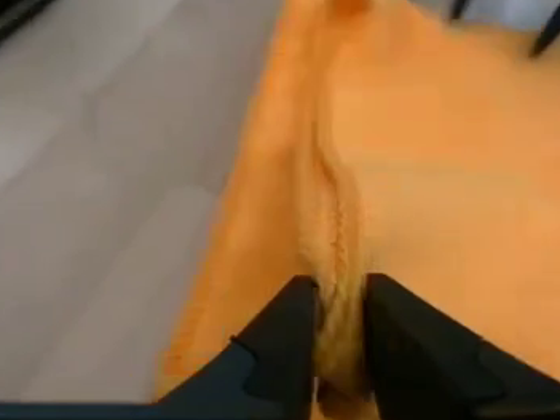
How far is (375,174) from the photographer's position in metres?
0.167

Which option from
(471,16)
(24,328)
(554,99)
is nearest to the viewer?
(24,328)

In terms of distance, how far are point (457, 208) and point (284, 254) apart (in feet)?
0.191

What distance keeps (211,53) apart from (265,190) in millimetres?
81

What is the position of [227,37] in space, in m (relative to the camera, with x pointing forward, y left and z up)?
(0.224, 0.023, 0.074)

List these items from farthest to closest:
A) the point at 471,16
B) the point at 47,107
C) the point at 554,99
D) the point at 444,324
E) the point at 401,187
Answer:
1. the point at 471,16
2. the point at 554,99
3. the point at 47,107
4. the point at 401,187
5. the point at 444,324

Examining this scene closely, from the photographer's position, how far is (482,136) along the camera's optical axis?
0.623ft

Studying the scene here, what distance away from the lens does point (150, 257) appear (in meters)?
0.160

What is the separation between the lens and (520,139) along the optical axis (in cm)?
19.2

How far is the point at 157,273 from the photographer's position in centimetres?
15.7

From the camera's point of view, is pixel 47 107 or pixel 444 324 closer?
pixel 444 324

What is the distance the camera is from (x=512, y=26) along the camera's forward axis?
25.7 cm

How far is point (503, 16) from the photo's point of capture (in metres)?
0.261

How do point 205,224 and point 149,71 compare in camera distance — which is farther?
point 149,71

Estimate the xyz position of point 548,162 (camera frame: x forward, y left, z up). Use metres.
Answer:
(0.187, -0.098, 0.018)

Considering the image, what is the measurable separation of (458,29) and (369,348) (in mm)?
178

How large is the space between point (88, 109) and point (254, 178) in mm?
71

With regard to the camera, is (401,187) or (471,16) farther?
(471,16)

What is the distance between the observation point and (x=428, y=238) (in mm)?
157

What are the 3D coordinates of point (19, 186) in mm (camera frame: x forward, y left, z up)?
(168, 84, 8)

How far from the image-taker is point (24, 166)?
17.3 cm

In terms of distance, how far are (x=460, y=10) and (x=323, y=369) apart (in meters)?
0.188

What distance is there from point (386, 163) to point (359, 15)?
77 millimetres
